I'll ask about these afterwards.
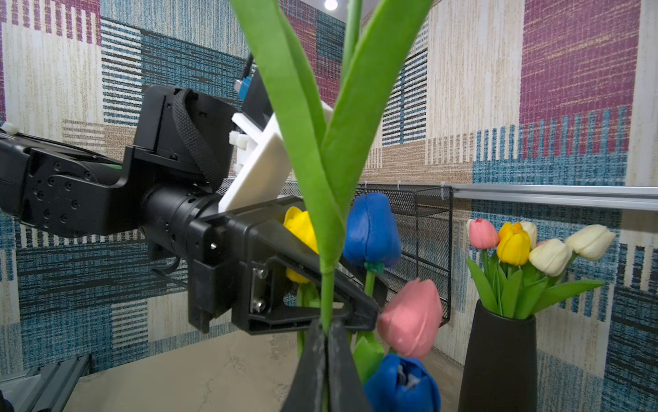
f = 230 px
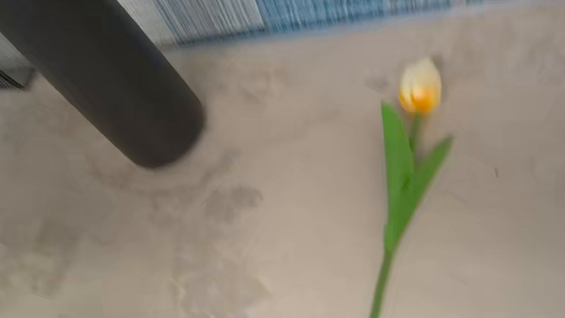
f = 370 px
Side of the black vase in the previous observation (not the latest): right.
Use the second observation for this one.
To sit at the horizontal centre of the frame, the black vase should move right.
